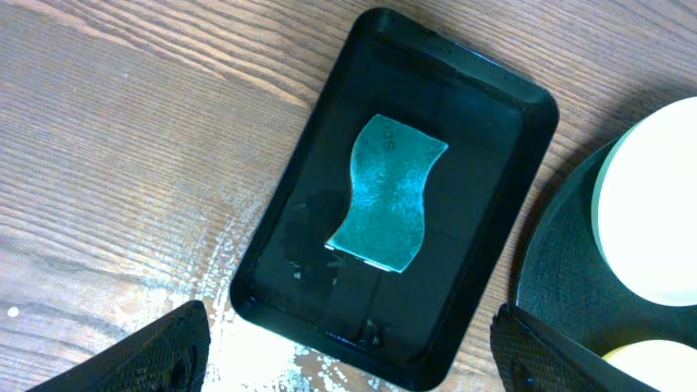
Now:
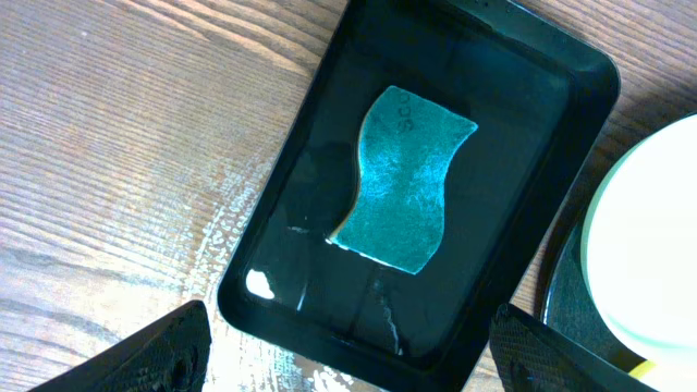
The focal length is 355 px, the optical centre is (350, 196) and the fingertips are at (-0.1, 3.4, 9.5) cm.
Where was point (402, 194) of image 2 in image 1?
[388, 202]
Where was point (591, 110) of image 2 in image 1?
[539, 133]
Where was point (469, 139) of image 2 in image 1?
[442, 157]
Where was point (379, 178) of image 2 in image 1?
[368, 189]
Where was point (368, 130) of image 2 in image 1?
[358, 149]
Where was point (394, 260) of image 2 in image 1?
[382, 259]
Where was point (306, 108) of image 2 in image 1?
[306, 134]
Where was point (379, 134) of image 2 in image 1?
[367, 153]
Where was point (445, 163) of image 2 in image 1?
[423, 177]
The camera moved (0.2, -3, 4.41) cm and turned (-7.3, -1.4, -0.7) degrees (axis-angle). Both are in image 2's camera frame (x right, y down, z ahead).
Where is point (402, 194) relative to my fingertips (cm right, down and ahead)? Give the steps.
In image 1: (388, 202)
Lens distortion: small
Without the rotation = (388, 202) rotated by (7.3, 1.4, 0.7) degrees = (397, 157)
Parallax in y = 157 - 194 = -37 px
Pixels from centre = 157 - 196 = -39 px
Depth = (focal length × move down - pixels from centre × move ahead) / parallax = (355 × (-3) - (-39) × 4.41) / (-37) = (-1065 - (-171.99)) / (-37) = -893.01 / (-37) = 24.1 cm
Right of the camera = (x - centre x) × depth / focal length = (402 - 350) × 24.1 / 355 = 3.5 cm
Down from the camera = (y - centre y) × depth / focal length = (194 - 196) × 24.1 / 355 = -0.1 cm
From the fingertips = (right, down, depth) - fingertips = (3.5, -0.1, 24.1) - (-0.1, 3.4, 9.5) = (3.6, -3.5, 14.6) cm
Between the fingers? no
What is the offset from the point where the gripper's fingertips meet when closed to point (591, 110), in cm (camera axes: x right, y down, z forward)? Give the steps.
In image 1: (539, 133)
Lens distortion: small
Without the rotation = (539, 133) rotated by (7.3, 1.4, 0.7) degrees = (558, 86)
Parallax in x = 558 - 591 = -33 px
Pixels from centre = 558 - 350 = 208 px
Depth = (focal length × move right - pixels from centre × move ahead) / parallax = (355 × 0.2 - 208 × 4.41) / (-33) = (71 - 917.28) / (-33) = -846.28 / (-33) = 25.6 cm
Right of the camera ≈ 17.6 cm
Down from the camera ≈ -6.3 cm
From the fingertips = (right, down, depth) - fingertips = (17.6, -6.3, 25.6) - (-0.1, 3.4, 9.5) = (17.7, -9.7, 16.1) cm
Between the fingers? no
